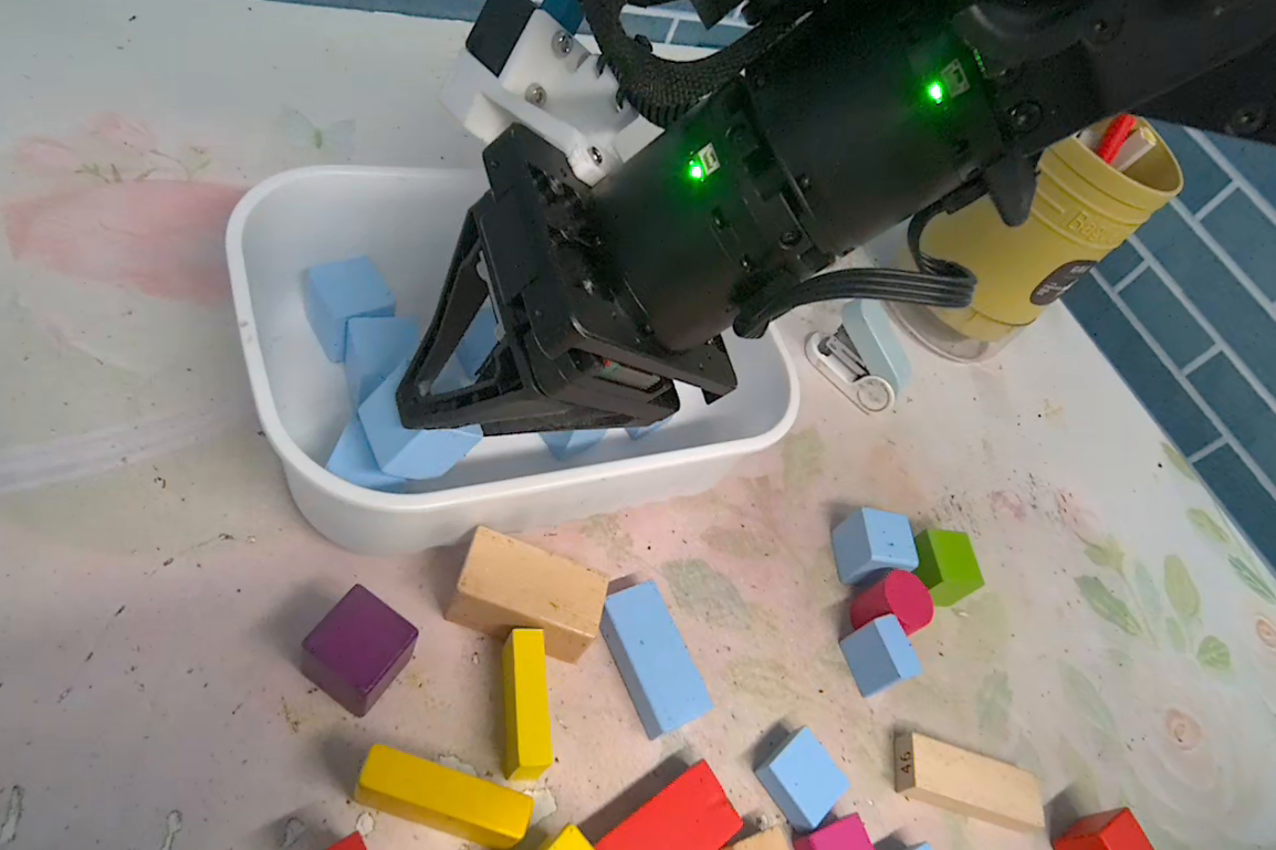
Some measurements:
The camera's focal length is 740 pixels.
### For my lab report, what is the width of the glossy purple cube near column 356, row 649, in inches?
~1.3 in

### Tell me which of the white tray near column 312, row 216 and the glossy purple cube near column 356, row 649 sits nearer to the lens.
The glossy purple cube

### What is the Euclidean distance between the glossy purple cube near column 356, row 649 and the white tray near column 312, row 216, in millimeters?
~178 mm

